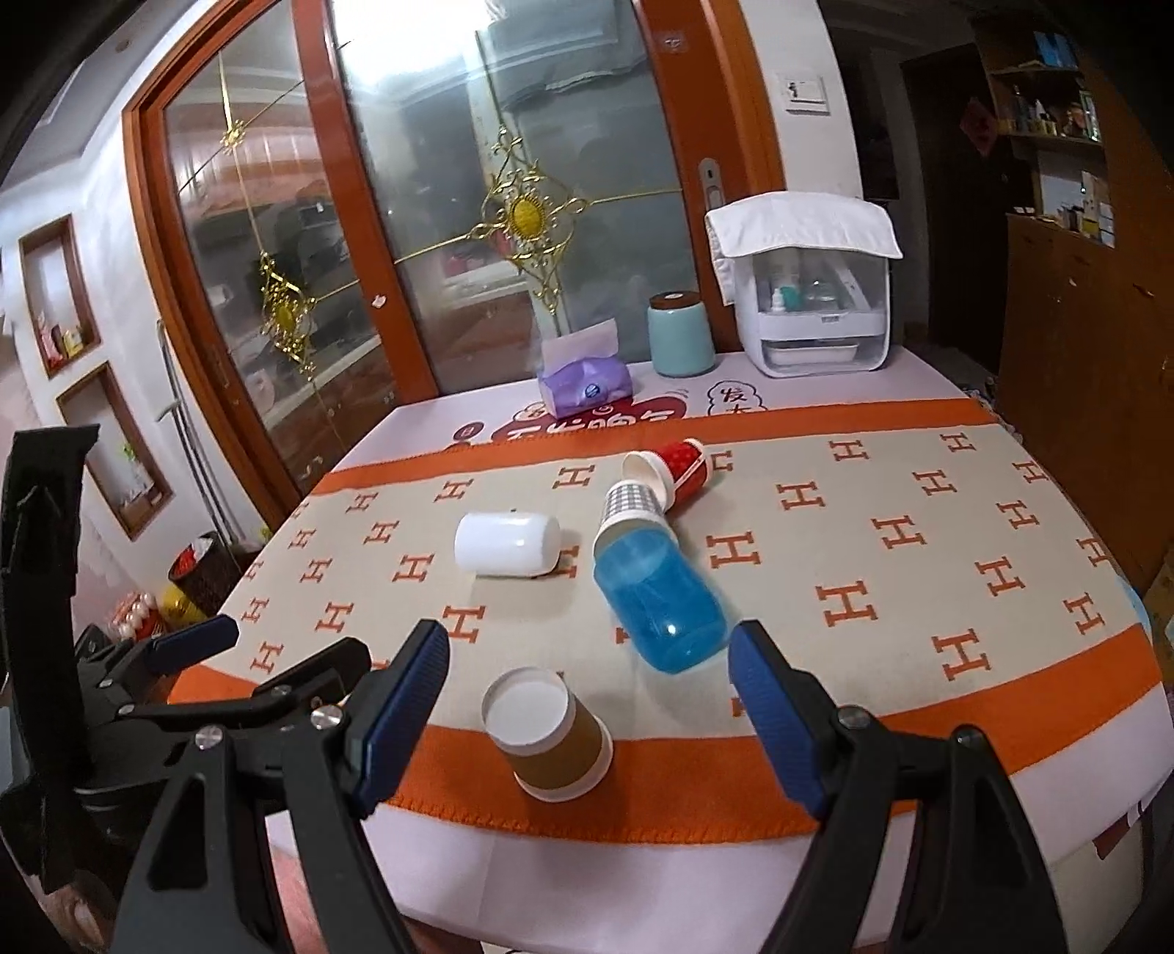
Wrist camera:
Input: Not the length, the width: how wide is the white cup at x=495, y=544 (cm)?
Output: 6.1 centimetres
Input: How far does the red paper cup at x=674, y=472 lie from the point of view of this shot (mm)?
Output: Maybe 437 millimetres.
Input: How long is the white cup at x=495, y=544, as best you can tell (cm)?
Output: close to 10.4 centimetres
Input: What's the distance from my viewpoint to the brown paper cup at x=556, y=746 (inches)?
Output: It's 8.8 inches away.
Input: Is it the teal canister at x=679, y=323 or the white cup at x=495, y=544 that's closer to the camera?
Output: The white cup is closer to the camera.
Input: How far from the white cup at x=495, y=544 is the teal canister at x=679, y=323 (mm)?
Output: About 492 millimetres apart.
